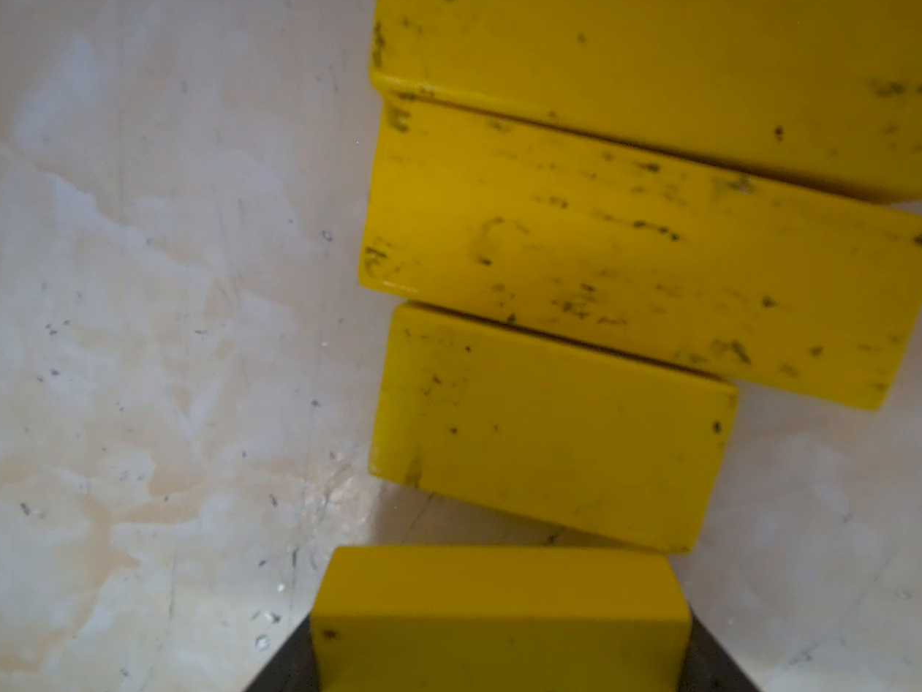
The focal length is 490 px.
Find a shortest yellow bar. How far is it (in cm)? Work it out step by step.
Pixel: (548, 429)
Edge pixels: (381, 390), (717, 473)
Size in pixels = √((717 − 381)² + (473 − 390)²) = 346 px
Actual size ≈ 6.0 cm
Depth = focal length × actual size / size in pixels = 490 × 6.0 / 346 = 8.5 cm
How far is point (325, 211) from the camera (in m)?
0.097
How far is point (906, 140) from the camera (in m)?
0.074
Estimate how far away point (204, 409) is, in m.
0.107
